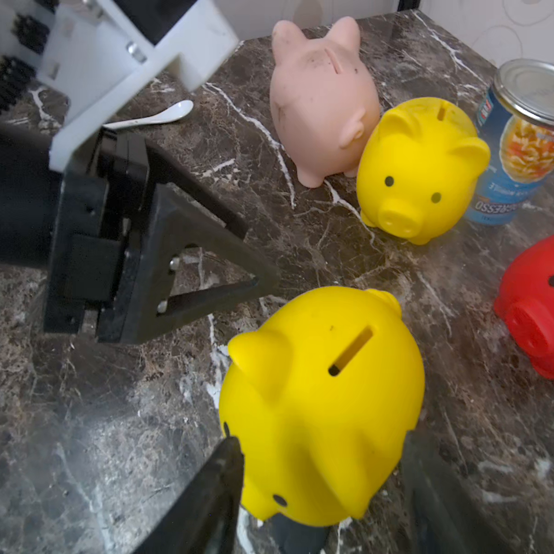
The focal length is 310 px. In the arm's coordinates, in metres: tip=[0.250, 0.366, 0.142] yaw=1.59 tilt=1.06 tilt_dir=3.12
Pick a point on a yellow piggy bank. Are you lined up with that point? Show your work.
Yellow piggy bank: at (325, 379)
Where the gripper would land, going straight down: (317, 460)
Gap right in the image ≈ 0.003 m
Gap up in the image ≈ 0.028 m
Image right, in the arm's axes = (cos(yaw), sin(yaw)) = (cos(1.59), sin(1.59)) = (-0.019, 1.000)
Image up, in the arm's axes = (-sin(yaw), cos(yaw)) = (-1.000, -0.019)
Move = gap right × image right + gap up × image up = 0.003 × (-0.019, 1.000) + 0.028 × (-1.000, -0.019) = (-0.028, 0.002) m
New position = tip + move = (0.250, 0.366) + (-0.028, 0.002) = (0.222, 0.368) m
Length of the move = √((-0.028)² + 0.002²) = 0.028 m
Lined up (within 0.02 m)? 0.028 ≥ 0.02, so no
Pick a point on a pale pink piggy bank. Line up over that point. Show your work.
Pale pink piggy bank: at (325, 100)
Where the gripper would land, going straight down: (317, 460)
Gap right in the image ≈ 0.002 m
Gap up in the image ≈ 0.245 m
Image right, in the arm's axes = (cos(yaw), sin(yaw)) = (cos(1.59), sin(1.59)) = (-0.019, 1.000)
Image up, in the arm's axes = (-sin(yaw), cos(yaw)) = (-1.000, -0.019)
Move = gap right × image right + gap up × image up = 0.002 × (-0.019, 1.000) + 0.245 × (-1.000, -0.019) = (-0.245, -0.003) m
New position = tip + move = (0.250, 0.366) + (-0.245, -0.003) = (0.005, 0.363) m
Length of the move = √((-0.245)² + (-0.003)²) = 0.245 m
Lined up to begin with (within 0.02 m)? 0.245 ≥ 0.02, so no
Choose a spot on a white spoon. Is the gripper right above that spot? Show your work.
White spoon: at (180, 108)
Where the gripper would land, going straight down: (317, 460)
Gap right in the image ≈ -0.159 m
Gap up in the image ≈ 0.333 m
Image right, in the arm's axes = (cos(yaw), sin(yaw)) = (cos(1.59), sin(1.59)) = (-0.019, 1.000)
Image up, in the arm's axes = (-sin(yaw), cos(yaw)) = (-1.000, -0.019)
Move = gap right × image right + gap up × image up = -0.159 × (-0.019, 1.000) + 0.333 × (-1.000, -0.019) = (-0.330, -0.165) m
New position = tip + move = (0.250, 0.366) + (-0.330, -0.165) = (-0.080, 0.201) m
Length of the move = √((-0.330)² + (-0.165)²) = 0.369 m
Lined up (within 0.02 m)? 0.369 ≥ 0.02, so no
